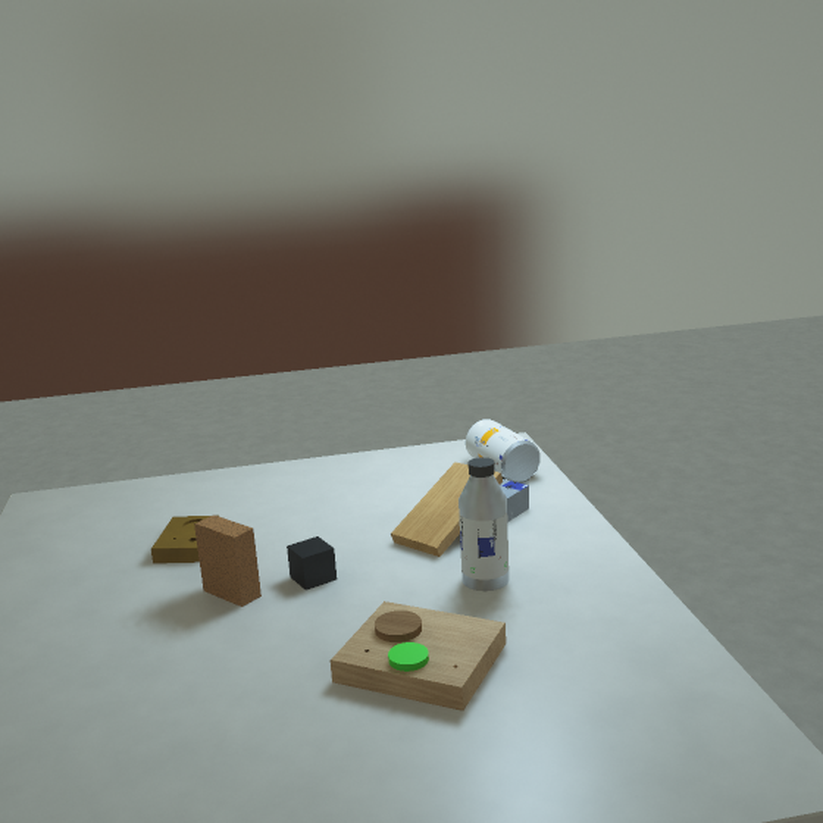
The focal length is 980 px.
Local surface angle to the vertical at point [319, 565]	0°
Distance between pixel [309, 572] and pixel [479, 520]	22 cm
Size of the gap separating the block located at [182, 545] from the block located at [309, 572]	13 cm
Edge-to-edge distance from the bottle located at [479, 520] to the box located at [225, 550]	24 cm
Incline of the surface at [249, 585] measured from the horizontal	90°
